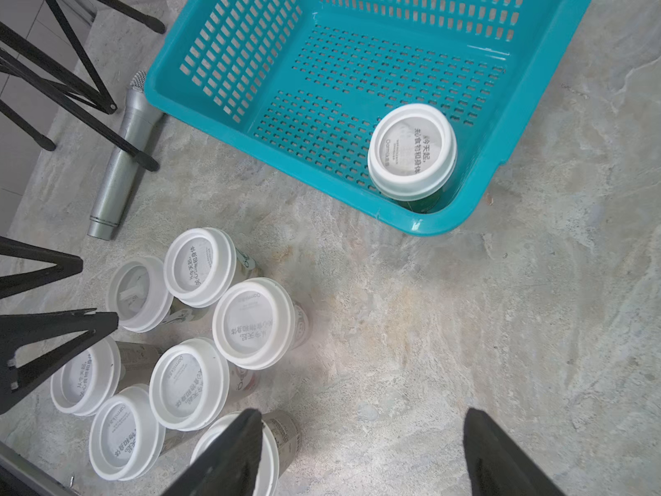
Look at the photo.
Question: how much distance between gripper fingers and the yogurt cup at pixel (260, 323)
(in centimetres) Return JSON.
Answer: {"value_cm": 17}

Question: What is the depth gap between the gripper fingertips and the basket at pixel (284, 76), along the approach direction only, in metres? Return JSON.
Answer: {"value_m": 0.38}

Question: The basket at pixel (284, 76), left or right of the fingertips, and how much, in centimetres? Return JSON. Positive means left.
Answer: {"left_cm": 11}

